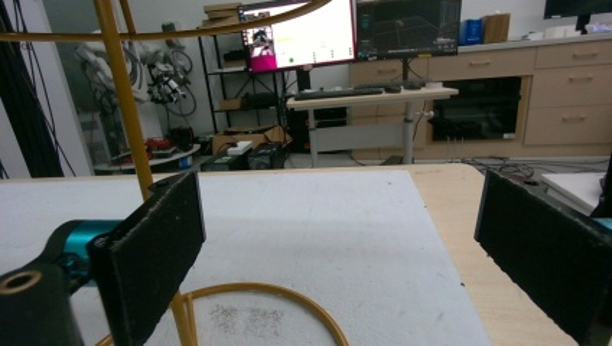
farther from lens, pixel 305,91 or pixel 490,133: pixel 490,133
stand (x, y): 121,101
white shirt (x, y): No white shirt in view
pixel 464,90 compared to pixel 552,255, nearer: pixel 552,255
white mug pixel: Not in frame
